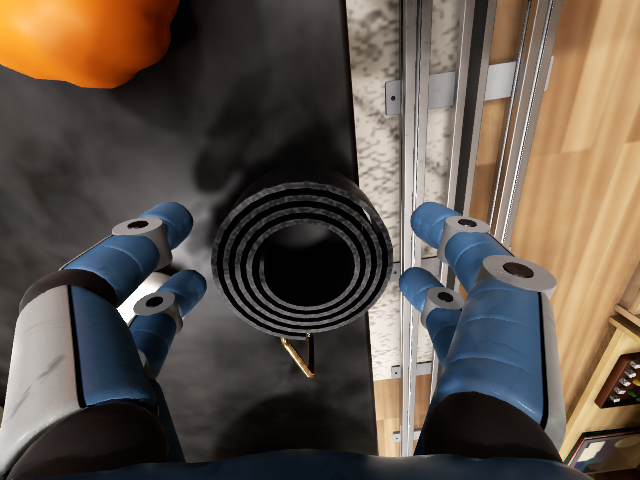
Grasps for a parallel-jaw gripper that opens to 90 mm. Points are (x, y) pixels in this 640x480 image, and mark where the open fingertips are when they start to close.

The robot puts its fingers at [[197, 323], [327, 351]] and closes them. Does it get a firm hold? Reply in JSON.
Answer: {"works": false, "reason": "off_balance"}

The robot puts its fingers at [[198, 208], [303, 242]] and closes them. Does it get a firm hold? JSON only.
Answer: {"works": true}

